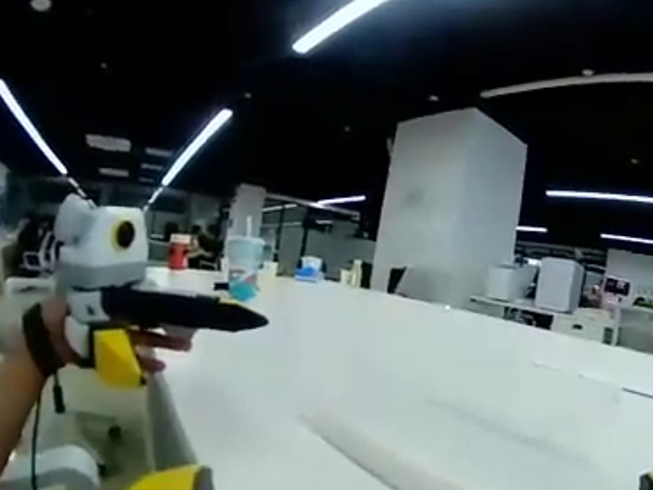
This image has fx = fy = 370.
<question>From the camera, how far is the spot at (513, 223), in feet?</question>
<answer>I'd say 12 feet.</answer>
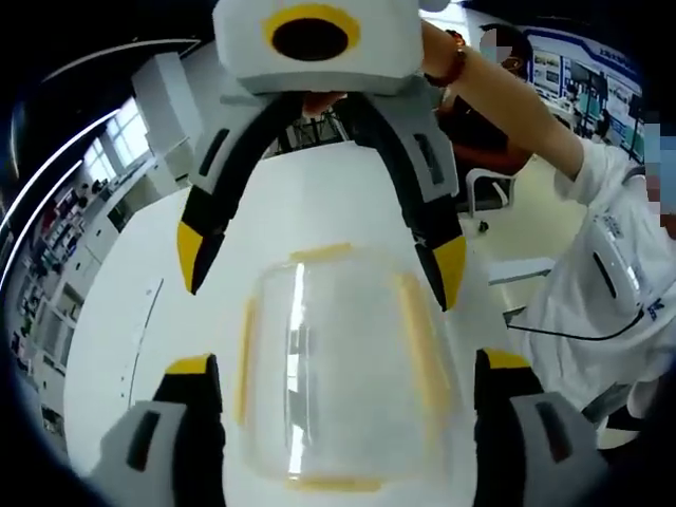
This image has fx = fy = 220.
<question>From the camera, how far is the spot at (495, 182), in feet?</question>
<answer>I'd say 3 feet.</answer>
